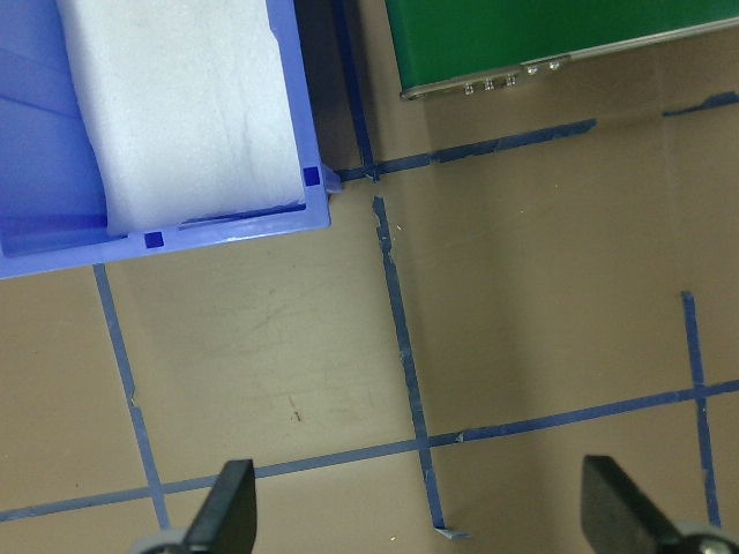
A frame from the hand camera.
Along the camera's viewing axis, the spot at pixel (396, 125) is 42.9 cm out.
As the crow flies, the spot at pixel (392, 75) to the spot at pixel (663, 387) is 34.6 cm.
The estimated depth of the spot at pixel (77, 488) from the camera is 47.6 cm.
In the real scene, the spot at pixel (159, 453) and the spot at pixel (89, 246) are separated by 24.2 cm, point to point.
